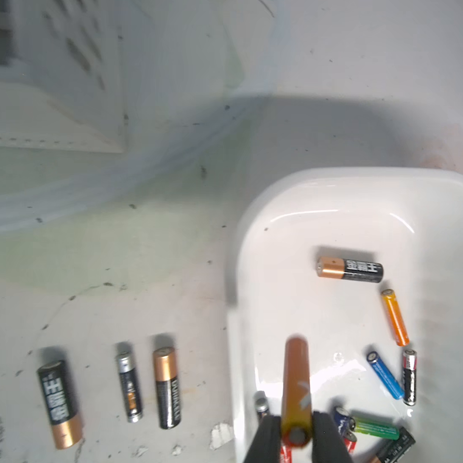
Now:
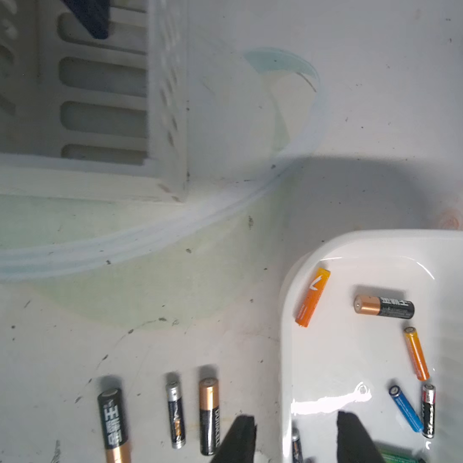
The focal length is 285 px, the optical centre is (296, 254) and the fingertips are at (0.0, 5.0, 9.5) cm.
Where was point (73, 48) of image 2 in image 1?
out of view
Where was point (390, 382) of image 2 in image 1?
[368, 348]
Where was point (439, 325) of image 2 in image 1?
[420, 286]
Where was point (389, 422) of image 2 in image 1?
[367, 390]
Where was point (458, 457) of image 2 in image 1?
[440, 425]
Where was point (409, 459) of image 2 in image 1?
[389, 427]
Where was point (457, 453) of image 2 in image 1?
[439, 421]
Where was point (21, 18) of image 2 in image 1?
out of view
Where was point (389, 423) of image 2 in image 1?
[368, 391]
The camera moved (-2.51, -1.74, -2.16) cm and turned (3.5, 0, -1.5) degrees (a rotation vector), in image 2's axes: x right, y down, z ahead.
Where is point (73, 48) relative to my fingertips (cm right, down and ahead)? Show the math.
In image 1: out of view, so can't triangulate
Estimated depth ≈ 16.9 cm
Right of the camera ≈ -13.1 cm
Down from the camera ≈ -11.5 cm
Offset = (right, down, depth) − fingertips = (-13.1, -11.5, 16.9) − (0.0, 5.0, 9.5) = (-13.1, -16.5, 7.4) cm
Between the fingers? no
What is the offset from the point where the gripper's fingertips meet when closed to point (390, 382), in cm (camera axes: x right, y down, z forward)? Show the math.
In image 1: (368, 348)
Lens distortion: small
Without the rotation = (368, 348) rotated by (-3.5, 0, 1.5) degrees = (367, 370)
Shift in x = 367 − 390 = -23 px
Pixels from centre = 367 − 296 = 71 px
Depth = (focal length × move right − pixels from centre × move ahead) ÷ shift = (285 × (-2.51) − 71 × (-2.16)) ÷ (-23) = (-715.35 − (-153.36)) ÷ (-23) = -561.99 ÷ (-23) = 24.4 cm
Right of the camera ≈ 8.1 cm
Down from the camera ≈ 10.2 cm
Offset = (right, down, depth) − fingertips = (8.1, 10.2, 24.4) − (0.0, 5.0, 9.5) = (8.1, 5.2, 14.9) cm
Between the fingers? no
